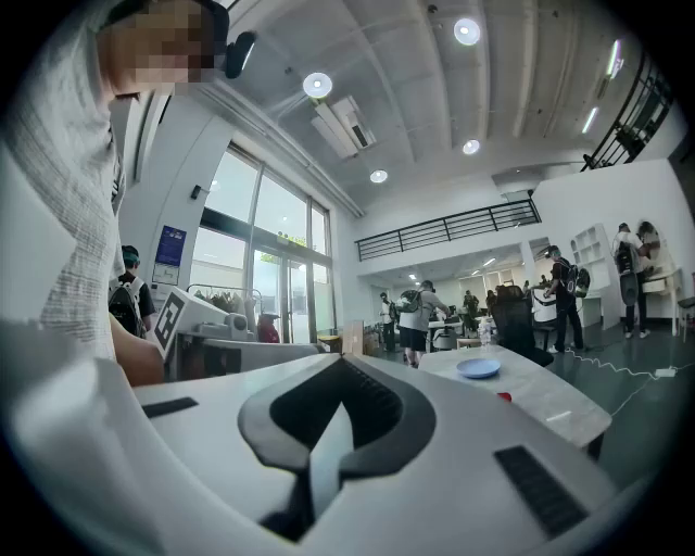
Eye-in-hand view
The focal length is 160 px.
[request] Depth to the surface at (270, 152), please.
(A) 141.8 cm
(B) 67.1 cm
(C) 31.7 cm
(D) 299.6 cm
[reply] (D) 299.6 cm
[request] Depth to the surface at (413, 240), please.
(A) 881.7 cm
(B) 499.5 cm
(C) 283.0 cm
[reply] (B) 499.5 cm
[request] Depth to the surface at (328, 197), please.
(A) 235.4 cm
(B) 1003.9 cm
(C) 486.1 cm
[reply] (C) 486.1 cm
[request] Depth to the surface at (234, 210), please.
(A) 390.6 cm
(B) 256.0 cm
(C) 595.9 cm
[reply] (B) 256.0 cm
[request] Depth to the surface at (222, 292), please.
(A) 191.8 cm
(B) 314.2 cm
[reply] (A) 191.8 cm
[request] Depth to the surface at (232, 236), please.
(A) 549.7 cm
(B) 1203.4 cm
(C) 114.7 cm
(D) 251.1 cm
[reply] (D) 251.1 cm
